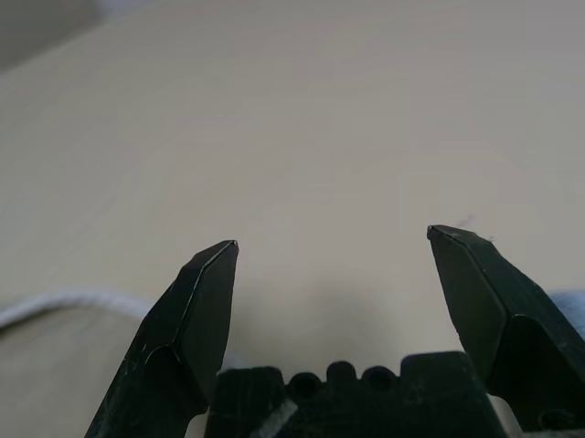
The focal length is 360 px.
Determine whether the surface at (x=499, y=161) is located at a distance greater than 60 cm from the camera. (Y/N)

N

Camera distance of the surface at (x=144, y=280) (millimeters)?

220 mm or so.

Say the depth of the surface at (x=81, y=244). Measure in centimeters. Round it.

The camera is 24 cm from the surface at (x=81, y=244).

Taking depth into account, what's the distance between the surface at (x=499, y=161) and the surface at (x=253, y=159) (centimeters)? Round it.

20 cm

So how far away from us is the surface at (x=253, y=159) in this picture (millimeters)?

It's roughly 301 mm from the lens.

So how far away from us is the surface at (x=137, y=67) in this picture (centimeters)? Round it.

Depth: 45 cm.

